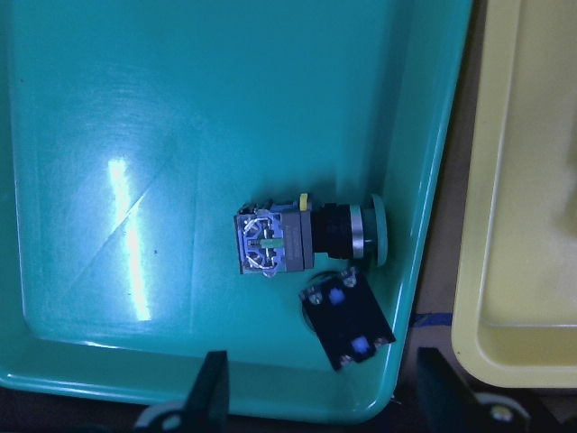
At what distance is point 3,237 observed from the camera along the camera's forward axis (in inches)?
9.41

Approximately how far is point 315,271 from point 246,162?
0.076 metres

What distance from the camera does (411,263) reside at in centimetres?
22.1

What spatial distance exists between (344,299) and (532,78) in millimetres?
150

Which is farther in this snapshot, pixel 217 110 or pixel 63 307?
pixel 63 307

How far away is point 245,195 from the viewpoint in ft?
0.785

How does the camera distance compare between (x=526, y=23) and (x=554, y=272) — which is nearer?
(x=526, y=23)

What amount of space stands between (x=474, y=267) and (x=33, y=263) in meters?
0.252

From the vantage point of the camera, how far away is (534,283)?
248mm

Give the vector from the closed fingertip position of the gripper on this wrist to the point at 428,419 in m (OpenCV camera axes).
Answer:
(0.033, 0.008, -0.026)

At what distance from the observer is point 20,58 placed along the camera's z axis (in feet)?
0.727

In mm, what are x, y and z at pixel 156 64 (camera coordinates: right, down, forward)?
(-71, -80, 221)

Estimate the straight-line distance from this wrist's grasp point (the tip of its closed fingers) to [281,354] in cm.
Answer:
11.0

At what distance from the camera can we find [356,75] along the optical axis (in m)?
0.220

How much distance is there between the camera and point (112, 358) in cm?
26.1

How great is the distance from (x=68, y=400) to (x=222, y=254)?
0.146 m

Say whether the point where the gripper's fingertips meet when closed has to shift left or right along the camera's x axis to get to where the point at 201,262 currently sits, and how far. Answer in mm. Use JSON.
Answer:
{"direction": "left", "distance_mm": 65}

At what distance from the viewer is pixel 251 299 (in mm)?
256

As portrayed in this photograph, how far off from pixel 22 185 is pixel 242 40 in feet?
0.491

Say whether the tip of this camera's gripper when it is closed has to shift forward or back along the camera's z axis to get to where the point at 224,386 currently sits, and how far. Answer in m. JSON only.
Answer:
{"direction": "back", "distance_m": 0.020}

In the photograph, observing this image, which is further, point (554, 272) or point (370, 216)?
point (554, 272)

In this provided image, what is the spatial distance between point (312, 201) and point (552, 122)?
0.443ft

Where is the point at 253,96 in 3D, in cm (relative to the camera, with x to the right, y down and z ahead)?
(-2.0, -6.4, 22.4)

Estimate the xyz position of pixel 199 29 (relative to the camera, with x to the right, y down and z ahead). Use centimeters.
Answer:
(-4.7, -9.7, 21.6)

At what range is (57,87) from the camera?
0.225 meters
